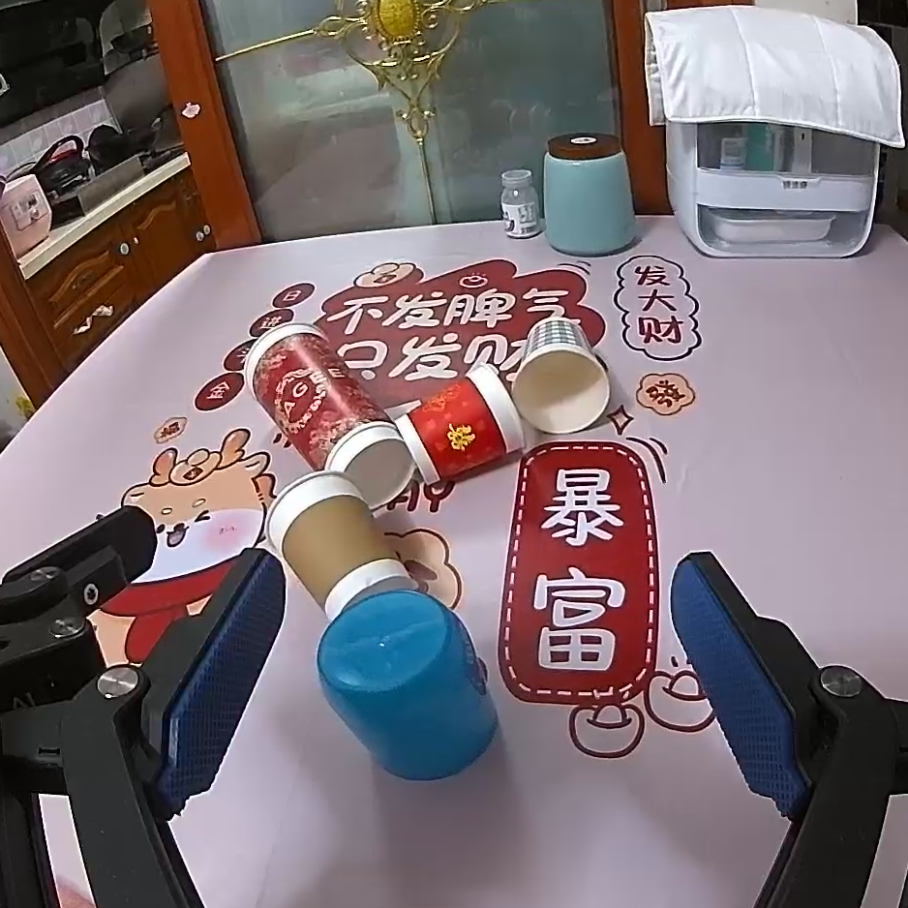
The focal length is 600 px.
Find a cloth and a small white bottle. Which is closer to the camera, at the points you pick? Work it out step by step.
Cloth: at (774, 75), depth ≈ 49.7 cm
Small white bottle: at (521, 204), depth ≈ 74.5 cm
Depths: 49.7 < 74.5
Closer: cloth
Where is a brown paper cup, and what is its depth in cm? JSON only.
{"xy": [335, 543], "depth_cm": 32.6}
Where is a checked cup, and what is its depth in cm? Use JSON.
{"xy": [558, 374], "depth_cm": 44.2}
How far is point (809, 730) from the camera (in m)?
0.070
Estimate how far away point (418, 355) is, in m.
0.576
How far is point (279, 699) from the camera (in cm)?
31.0
